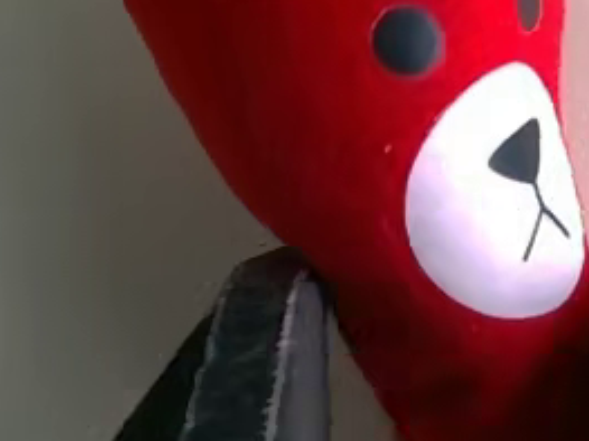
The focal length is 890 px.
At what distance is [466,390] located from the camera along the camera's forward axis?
0.09 meters

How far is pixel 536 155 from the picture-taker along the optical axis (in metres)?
0.09

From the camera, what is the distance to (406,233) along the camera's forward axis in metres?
0.09

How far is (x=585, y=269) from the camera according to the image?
0.09 m

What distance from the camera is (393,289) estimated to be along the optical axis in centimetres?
8.8

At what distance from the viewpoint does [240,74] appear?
3.33 inches

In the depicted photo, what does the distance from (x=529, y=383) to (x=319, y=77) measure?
0.117ft

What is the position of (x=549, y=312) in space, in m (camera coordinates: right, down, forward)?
(0.025, 0.009, 0.085)

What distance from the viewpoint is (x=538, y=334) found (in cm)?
8.5

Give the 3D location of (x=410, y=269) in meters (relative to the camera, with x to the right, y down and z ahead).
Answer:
(0.012, 0.005, 0.087)

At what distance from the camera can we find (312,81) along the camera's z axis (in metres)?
0.08

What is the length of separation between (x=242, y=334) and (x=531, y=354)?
0.03m

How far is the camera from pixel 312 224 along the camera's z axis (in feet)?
0.28

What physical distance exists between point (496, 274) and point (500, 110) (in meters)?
0.02

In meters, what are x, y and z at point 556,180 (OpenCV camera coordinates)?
(0.026, -0.004, 0.086)
